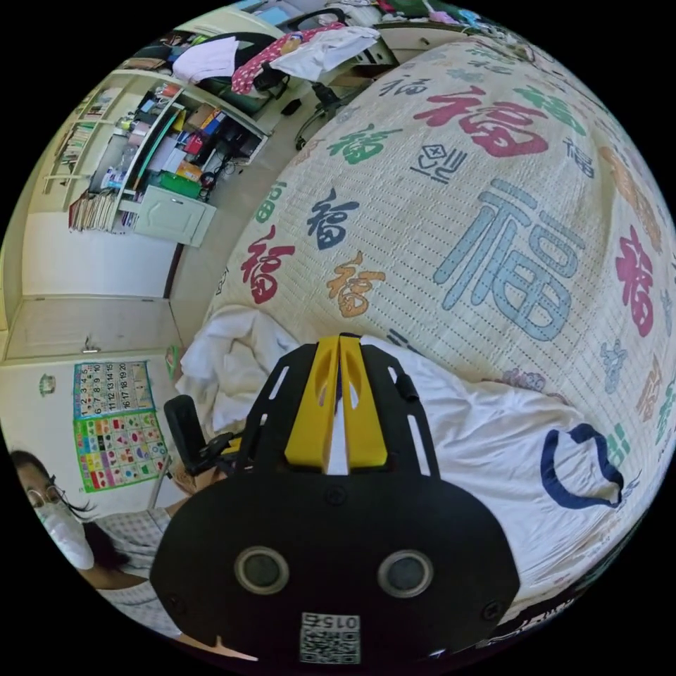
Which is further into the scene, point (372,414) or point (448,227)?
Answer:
Point (448,227).
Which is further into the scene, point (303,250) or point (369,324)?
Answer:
Point (303,250).
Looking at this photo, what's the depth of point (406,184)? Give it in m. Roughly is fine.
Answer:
0.19 m.
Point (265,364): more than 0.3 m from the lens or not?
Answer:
No.
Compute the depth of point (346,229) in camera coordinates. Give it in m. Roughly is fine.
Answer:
0.23 m.
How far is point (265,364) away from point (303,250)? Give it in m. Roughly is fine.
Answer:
0.17 m.
